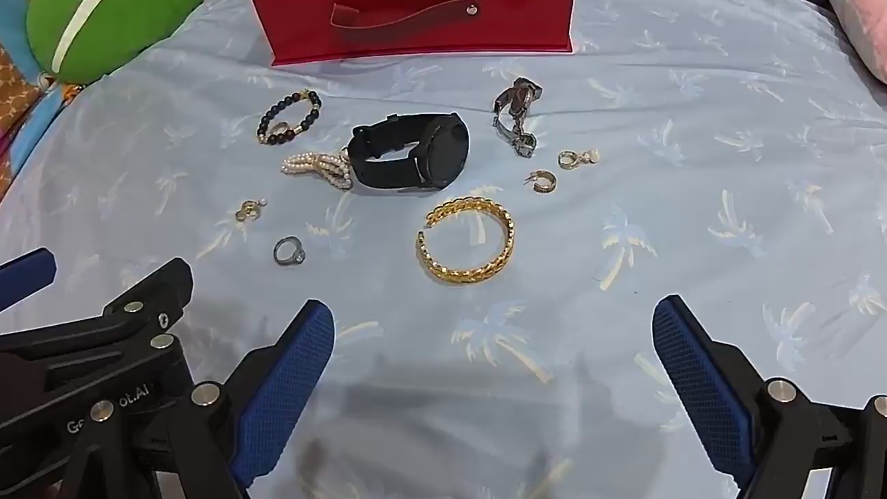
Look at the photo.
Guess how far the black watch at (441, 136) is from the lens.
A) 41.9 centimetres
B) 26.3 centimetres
B)
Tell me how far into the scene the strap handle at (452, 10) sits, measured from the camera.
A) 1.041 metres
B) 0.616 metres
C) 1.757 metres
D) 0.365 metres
D)
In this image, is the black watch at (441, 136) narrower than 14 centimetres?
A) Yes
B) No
A)
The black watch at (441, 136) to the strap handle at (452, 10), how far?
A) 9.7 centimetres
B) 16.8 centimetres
B)
